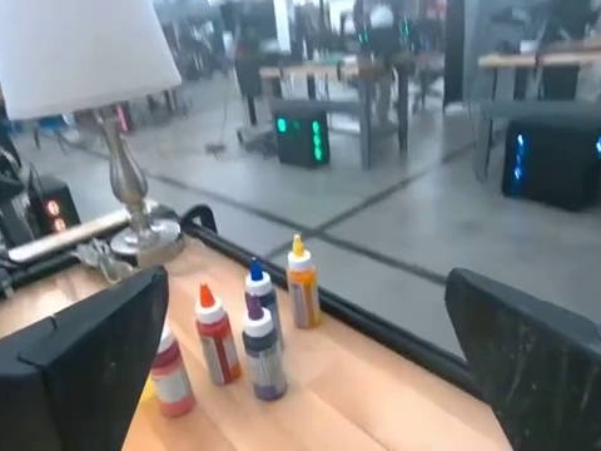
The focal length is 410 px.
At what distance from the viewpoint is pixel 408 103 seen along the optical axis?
4222 millimetres

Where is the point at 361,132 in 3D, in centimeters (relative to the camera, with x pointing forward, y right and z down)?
(381.3, 55.7, -86.7)

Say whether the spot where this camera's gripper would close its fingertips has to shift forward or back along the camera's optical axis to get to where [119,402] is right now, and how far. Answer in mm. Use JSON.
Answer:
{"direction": "back", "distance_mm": 25}

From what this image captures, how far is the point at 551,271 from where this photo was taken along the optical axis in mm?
2141

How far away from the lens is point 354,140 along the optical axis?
448.3 cm

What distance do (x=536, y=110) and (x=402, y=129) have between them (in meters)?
1.620

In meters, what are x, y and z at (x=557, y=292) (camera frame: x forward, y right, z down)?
(1.984, 1.202, 0.314)

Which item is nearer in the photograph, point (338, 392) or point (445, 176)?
point (338, 392)

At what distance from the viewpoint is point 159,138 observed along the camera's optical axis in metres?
5.129

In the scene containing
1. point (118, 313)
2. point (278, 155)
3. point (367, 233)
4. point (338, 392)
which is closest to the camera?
point (118, 313)

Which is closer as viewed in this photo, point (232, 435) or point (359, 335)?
point (232, 435)

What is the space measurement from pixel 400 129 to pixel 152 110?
331.1 centimetres

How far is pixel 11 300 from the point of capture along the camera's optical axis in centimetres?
62.7

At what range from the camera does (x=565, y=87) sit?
2.819 m

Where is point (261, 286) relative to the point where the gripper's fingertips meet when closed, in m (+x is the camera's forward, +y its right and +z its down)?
(0.323, -0.045, 0.047)

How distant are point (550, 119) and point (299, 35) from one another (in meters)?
2.489

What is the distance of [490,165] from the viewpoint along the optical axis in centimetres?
347.9

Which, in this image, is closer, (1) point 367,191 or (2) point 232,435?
(2) point 232,435

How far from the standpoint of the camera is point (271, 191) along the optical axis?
351.4cm

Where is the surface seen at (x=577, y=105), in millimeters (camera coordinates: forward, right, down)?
(2661, 1736, -752)

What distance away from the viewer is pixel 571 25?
2.946 metres

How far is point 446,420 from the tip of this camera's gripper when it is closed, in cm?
34.1

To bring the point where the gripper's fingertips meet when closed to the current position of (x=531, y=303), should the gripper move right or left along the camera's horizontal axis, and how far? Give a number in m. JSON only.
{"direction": "right", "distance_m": 0.047}

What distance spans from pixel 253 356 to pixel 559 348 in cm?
34.2

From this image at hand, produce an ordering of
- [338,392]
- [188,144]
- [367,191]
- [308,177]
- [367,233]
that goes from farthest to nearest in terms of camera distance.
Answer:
[188,144]
[308,177]
[367,191]
[367,233]
[338,392]

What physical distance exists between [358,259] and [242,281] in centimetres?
184.3

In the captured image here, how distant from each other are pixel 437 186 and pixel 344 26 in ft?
5.787
